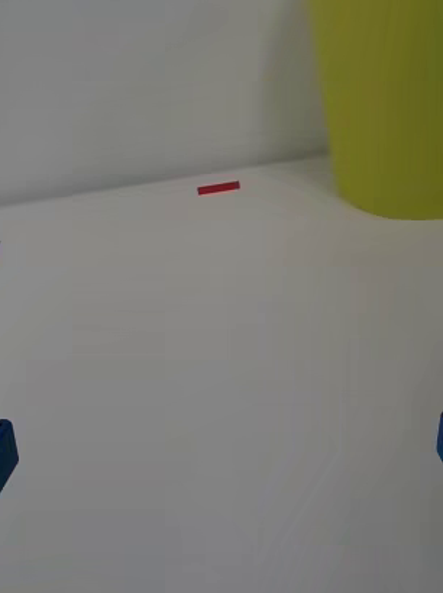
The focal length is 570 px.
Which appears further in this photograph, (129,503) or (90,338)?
(90,338)

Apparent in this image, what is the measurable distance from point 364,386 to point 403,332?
0.193ft

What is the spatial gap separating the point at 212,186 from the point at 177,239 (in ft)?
0.36

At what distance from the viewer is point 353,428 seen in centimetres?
33.4

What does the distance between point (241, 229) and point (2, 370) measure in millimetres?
244

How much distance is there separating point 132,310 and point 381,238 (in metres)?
0.22

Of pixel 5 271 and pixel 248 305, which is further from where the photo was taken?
pixel 5 271

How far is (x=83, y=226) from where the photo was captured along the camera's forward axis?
596 millimetres

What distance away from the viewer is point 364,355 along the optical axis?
38.0cm

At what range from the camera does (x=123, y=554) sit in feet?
0.97

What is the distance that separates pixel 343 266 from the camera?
46.9 centimetres

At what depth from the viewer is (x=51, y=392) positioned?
0.40 m

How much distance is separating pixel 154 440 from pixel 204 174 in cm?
37.8

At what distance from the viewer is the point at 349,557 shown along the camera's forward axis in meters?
0.28

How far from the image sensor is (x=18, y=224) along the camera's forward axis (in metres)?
0.63

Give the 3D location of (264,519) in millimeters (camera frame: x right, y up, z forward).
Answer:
(22, -115, 298)

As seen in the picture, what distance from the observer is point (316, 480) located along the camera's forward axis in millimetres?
311

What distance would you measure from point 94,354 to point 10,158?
1.046 ft

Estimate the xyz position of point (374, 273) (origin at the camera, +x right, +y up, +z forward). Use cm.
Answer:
(12.3, 1.9, 45.6)

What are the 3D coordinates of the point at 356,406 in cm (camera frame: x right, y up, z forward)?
(8.2, -6.6, 34.6)

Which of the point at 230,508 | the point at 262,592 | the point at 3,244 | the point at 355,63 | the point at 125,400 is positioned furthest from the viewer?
the point at 3,244

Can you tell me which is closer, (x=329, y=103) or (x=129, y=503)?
(x=129, y=503)

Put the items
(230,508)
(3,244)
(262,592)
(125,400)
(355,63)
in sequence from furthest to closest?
(3,244), (355,63), (125,400), (230,508), (262,592)
